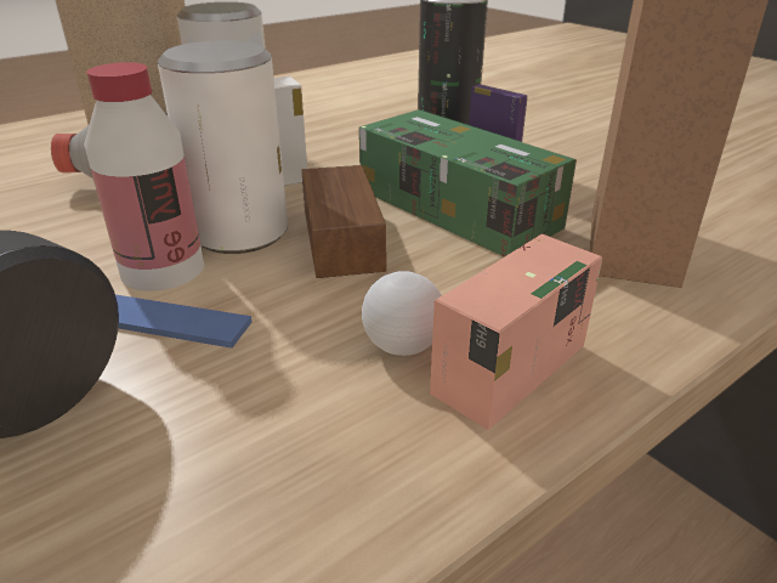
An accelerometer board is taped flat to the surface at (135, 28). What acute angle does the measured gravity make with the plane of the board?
about 0 deg
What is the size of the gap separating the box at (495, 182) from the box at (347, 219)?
about 18mm
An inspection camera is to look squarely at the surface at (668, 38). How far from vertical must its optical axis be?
about 90 deg
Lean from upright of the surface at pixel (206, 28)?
about 0 deg
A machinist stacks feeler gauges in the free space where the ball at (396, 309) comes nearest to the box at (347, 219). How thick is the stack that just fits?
about 55mm
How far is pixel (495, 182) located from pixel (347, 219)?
about 95mm
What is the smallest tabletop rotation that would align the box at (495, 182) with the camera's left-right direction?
about 47 deg
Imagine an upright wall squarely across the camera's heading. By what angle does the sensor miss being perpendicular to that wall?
about 57 deg
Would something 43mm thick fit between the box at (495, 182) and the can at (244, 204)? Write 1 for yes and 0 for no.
1
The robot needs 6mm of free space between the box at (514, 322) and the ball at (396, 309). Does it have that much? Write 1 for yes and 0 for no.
1
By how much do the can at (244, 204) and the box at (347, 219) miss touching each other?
about 13mm
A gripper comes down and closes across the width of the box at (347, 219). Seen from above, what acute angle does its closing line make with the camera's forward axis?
about 80 deg
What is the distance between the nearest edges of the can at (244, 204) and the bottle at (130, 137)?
about 4mm
